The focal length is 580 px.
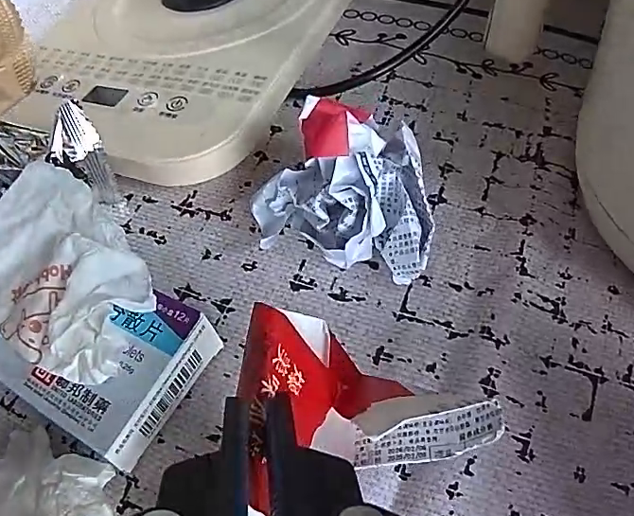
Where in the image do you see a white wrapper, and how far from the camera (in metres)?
[50, 263], 0.203 metres

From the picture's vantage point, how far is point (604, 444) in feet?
0.624

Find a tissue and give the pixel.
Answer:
(41,492)

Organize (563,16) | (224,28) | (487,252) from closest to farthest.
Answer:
1. (487,252)
2. (224,28)
3. (563,16)

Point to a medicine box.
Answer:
[108,397]

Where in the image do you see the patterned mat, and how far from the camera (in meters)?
[581, 464], 0.187 meters

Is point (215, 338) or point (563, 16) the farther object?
point (563, 16)

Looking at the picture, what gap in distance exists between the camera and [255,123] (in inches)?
10.26

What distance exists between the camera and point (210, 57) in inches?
11.32

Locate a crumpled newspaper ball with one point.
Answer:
[343,197]

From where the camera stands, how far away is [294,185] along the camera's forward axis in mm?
218

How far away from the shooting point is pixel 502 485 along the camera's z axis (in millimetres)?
186

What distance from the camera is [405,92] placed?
11.93 inches

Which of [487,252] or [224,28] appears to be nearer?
[487,252]

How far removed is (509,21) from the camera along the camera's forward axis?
261 mm

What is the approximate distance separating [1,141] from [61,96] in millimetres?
60

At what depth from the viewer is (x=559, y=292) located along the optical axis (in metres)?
0.228

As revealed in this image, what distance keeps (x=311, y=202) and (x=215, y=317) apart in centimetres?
6.3

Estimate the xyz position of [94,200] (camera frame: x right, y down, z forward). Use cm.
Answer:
(-9.0, -2.4, 22.4)

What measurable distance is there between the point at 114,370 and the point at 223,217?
10.0 centimetres

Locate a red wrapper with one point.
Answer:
[298, 378]

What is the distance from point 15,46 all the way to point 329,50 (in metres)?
0.214

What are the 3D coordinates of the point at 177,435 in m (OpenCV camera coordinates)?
(-0.051, 0.066, 0.205)
